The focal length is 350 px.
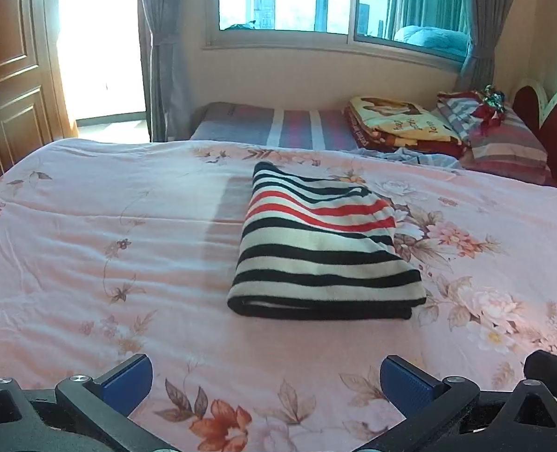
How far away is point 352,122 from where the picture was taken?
1775mm

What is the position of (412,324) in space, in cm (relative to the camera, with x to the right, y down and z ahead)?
(15.8, 11.1, 37.4)

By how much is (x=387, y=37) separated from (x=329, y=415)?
2.545 m

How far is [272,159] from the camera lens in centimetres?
71.6

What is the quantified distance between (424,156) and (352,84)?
938 millimetres

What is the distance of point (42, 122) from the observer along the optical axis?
6.346ft

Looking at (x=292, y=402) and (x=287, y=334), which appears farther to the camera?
(x=287, y=334)

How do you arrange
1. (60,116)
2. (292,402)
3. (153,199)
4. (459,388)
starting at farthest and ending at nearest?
(60,116)
(153,199)
(292,402)
(459,388)

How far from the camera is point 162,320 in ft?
1.185

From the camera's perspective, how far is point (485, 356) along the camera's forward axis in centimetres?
33.3

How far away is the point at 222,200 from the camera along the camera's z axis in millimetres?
585

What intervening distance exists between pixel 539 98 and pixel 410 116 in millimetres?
935

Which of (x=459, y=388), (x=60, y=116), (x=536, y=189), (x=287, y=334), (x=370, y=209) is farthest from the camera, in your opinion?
(x=60, y=116)

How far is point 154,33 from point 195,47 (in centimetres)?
28.0

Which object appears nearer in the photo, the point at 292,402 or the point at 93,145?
the point at 292,402

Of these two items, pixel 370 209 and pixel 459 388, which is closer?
pixel 459 388

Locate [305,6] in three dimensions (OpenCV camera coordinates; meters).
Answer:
(0.177, -1.426, 1.911)

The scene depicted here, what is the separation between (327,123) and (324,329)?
1631mm

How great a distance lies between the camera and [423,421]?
0.228 ft

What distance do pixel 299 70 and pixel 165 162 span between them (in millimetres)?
1522

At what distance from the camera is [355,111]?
1783 mm

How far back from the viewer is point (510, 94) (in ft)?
6.119

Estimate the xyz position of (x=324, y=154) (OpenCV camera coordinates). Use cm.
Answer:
(9.9, -15.7, 74.1)
